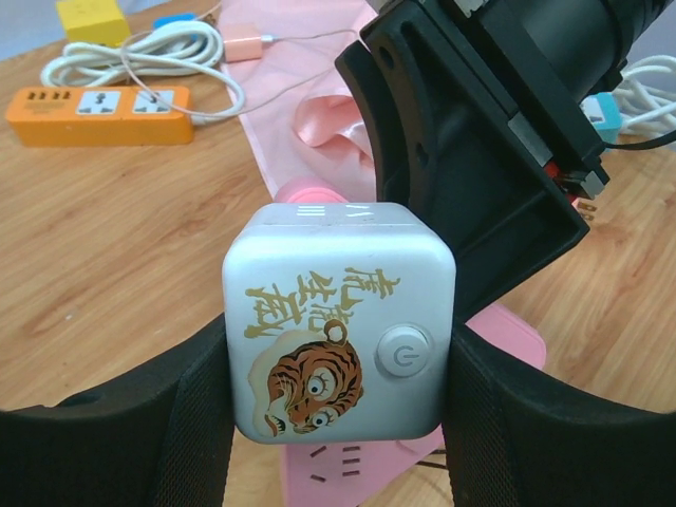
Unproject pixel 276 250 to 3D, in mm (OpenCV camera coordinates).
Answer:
(-14, -1, 105)

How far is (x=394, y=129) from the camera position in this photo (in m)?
0.191

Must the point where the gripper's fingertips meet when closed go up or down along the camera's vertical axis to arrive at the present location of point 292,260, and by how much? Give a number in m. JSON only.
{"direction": "up", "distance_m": 0.018}

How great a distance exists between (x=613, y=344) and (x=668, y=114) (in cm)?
23.4

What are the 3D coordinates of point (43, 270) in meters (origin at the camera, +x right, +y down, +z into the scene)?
(-0.225, 0.013, 0.349)

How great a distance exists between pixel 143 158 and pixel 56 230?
10.0 centimetres

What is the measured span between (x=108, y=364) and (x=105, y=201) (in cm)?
15.4

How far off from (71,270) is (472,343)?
0.340 m

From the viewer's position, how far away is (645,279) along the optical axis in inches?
14.32

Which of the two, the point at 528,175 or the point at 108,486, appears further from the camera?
the point at 528,175

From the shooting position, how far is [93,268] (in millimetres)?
352

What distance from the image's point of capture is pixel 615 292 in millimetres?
356

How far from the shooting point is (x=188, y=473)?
0.083 meters

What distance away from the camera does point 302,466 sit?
0.622ft

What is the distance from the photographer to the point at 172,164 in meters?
0.423

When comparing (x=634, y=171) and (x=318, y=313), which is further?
(x=634, y=171)

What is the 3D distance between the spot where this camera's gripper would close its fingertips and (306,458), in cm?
7.9

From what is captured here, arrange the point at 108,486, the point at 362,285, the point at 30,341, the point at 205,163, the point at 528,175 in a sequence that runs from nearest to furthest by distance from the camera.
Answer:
the point at 108,486
the point at 362,285
the point at 528,175
the point at 30,341
the point at 205,163

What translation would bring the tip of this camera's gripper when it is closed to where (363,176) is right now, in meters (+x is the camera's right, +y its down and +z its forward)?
(0.022, -0.089, 0.263)

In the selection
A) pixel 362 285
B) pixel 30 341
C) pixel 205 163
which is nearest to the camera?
pixel 362 285

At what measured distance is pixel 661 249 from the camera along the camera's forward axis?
384 mm

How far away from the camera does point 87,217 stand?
1.255 ft

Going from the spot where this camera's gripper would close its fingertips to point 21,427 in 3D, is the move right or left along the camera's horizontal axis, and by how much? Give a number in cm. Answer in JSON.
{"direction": "left", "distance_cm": 3.3}

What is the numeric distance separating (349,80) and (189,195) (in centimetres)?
24.9

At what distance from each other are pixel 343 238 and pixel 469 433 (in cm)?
5.1

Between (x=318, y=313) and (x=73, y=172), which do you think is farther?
(x=73, y=172)

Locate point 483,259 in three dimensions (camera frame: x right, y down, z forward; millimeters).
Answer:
(53, 2, 167)
